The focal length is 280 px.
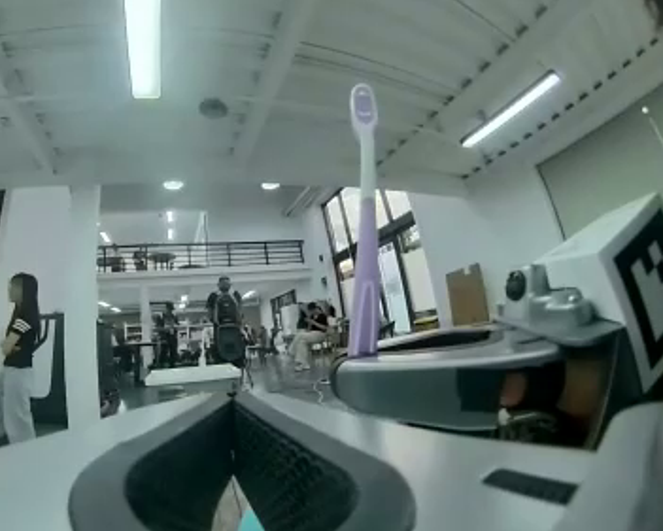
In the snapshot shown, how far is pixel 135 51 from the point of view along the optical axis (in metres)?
1.013

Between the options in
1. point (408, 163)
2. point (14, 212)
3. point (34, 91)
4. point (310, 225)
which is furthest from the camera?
point (310, 225)

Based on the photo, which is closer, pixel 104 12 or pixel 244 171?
pixel 104 12

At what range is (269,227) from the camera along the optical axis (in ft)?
18.899

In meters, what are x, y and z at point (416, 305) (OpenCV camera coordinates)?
(1.796, 0.820, 6.213)

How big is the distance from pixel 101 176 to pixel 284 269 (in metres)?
4.128

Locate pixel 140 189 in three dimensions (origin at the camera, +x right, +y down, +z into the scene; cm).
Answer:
(-320.7, -135.3, 404.0)

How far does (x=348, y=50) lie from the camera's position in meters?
1.824

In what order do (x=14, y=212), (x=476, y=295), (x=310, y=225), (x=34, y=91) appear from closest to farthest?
(x=34, y=91) → (x=14, y=212) → (x=476, y=295) → (x=310, y=225)

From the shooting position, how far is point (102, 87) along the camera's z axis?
1365 mm

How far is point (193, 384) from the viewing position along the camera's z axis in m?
1.736

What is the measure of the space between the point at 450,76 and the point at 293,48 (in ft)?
5.046

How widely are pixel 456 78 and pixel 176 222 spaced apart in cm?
483.9

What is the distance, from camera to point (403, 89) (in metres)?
2.368

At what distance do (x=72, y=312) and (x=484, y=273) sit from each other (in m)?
5.320

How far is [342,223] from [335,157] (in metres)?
2.909

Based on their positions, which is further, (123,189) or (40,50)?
(123,189)

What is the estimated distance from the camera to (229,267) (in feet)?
17.289

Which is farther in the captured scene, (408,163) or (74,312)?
(408,163)

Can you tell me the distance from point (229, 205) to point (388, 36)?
4277 mm

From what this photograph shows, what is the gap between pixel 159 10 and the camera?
878 millimetres

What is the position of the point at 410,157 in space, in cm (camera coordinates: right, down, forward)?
(104.4, -133.3, 362.2)

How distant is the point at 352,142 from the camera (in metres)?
3.030
